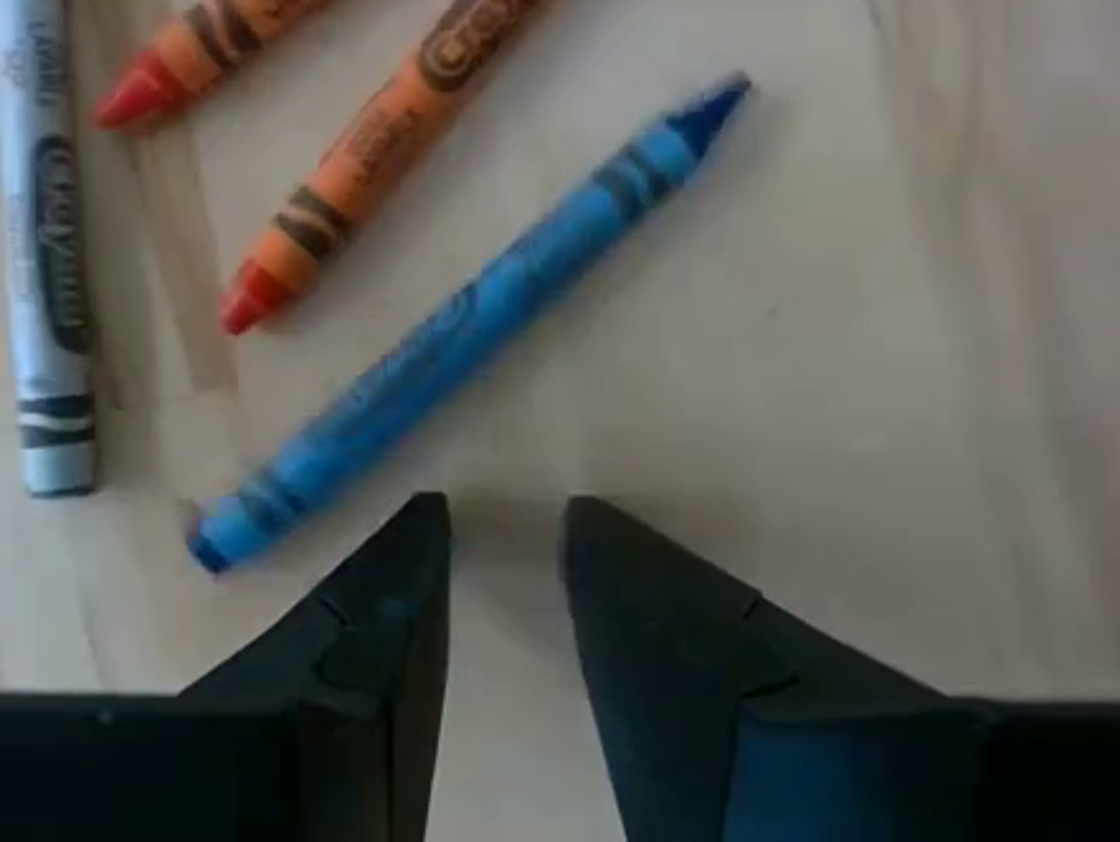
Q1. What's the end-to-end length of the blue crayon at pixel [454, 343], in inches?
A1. 3.7 in

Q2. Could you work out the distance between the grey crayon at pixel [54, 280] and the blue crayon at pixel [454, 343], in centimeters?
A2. 5.4 cm

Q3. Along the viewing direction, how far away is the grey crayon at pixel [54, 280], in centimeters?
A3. 10.9 cm

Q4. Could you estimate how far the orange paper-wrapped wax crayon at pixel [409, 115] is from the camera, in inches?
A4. 4.1 in

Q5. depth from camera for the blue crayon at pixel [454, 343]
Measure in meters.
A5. 0.105 m

